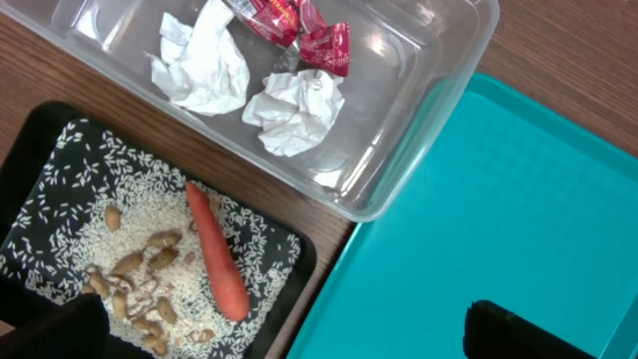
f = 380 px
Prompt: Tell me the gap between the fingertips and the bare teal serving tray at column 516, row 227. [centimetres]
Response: 35.4 cm

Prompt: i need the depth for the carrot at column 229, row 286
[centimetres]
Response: 32.8 cm

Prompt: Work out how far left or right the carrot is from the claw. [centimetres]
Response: 5.1 cm left

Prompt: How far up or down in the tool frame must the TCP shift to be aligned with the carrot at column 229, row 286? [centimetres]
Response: 15.4 cm down

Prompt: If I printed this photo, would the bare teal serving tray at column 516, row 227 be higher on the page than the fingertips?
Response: yes

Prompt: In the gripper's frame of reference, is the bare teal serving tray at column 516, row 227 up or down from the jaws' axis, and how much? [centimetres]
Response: 13.0 cm down

